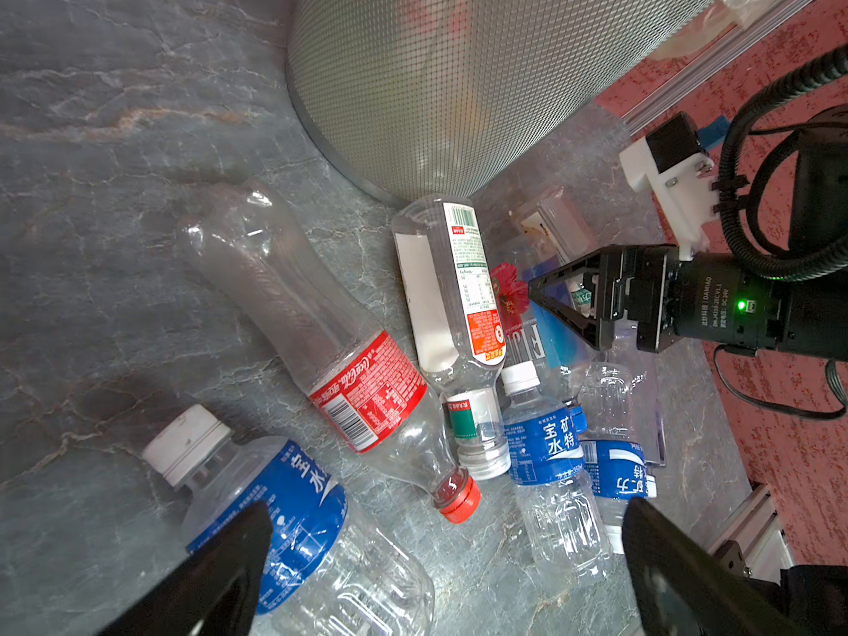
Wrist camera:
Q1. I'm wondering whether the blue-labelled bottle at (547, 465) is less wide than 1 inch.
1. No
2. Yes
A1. 1

